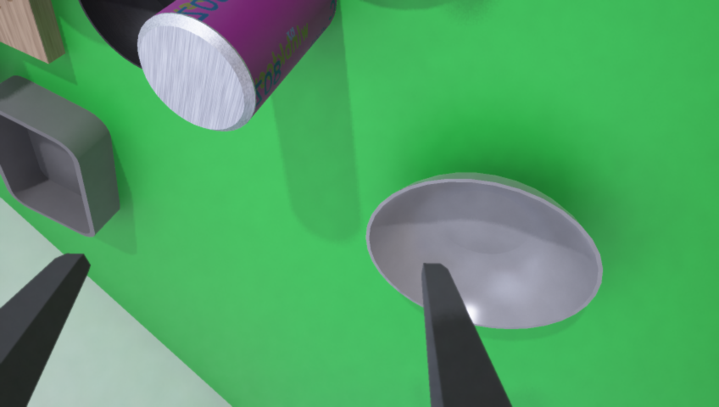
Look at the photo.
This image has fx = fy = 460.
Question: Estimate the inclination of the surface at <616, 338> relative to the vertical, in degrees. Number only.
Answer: 90

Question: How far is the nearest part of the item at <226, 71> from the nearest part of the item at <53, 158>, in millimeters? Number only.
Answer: 263

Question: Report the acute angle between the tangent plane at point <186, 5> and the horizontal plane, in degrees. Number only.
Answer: 90

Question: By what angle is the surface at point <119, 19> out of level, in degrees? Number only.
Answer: 66

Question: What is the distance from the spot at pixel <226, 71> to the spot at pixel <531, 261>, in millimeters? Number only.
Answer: 309

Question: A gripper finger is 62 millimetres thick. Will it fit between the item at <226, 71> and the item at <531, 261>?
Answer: yes

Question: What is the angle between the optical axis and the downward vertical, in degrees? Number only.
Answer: 50

